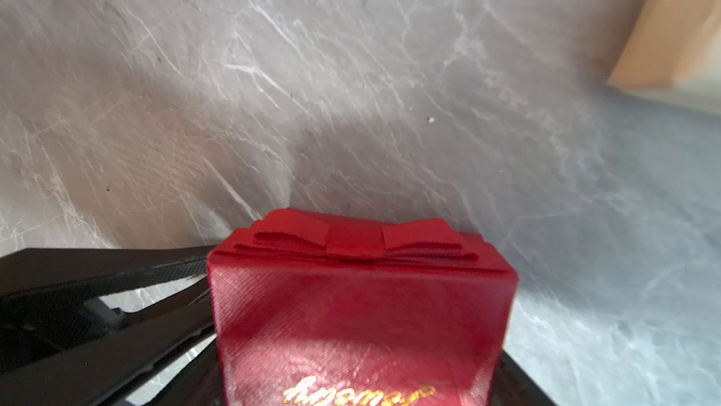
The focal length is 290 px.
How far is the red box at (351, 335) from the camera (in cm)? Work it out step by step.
Actual size ~ 8.1 cm
Opposite edges: (217, 335), (504, 335)
Size in the image = 504 - 217 = 287 px
Depth = focal length * actual size / size in the image = 290 * 8.1 / 287 = 8.2 cm
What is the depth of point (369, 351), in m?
0.084
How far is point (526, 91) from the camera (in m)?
0.093
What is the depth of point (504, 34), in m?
0.091
